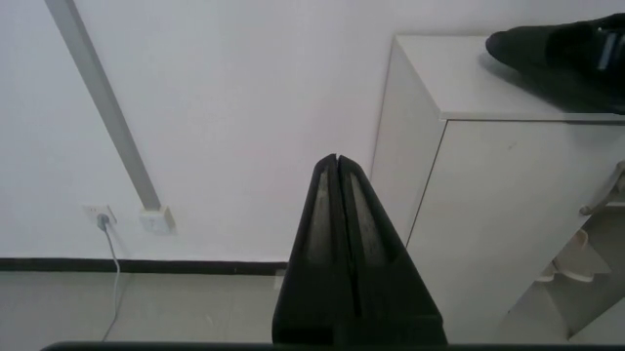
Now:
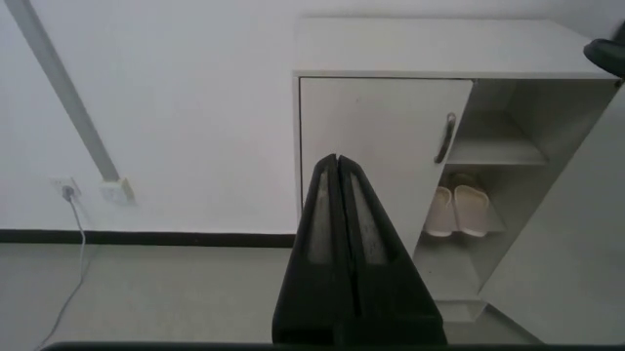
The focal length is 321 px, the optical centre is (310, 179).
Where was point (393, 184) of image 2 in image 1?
[519, 236]
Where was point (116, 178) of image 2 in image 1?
[158, 207]
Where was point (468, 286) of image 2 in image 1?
[553, 327]
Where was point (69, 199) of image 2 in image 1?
[104, 228]
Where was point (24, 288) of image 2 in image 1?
[55, 323]
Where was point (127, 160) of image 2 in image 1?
[172, 188]
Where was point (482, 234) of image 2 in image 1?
[590, 279]
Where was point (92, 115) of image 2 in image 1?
[138, 141]
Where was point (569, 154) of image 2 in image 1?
out of view
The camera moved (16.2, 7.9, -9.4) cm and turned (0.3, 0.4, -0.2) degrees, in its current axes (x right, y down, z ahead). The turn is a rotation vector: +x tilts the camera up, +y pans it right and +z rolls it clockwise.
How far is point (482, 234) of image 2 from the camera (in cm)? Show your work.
Same point in image 1: (590, 279)
Lens distortion: small
With the camera's turn undone = (590, 279) rotated by (-0.3, -0.4, 0.2) degrees = (586, 281)
Parallax in x = 586 − 482 = 104 px
Pixels from centre = 586 − 310 = 276 px
Depth = (focal length × move right − pixels from centre × move ahead) ÷ parallax = (321 × 16.2 − 276 × (-9.4)) ÷ 104 = (5200.2 − (-2594.4)) ÷ 104 = 7794.6 ÷ 104 = 74.9 cm
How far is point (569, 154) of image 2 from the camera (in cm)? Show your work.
Same point in image 1: out of view, so can't triangulate
Estimated depth ≈ 57.0 cm
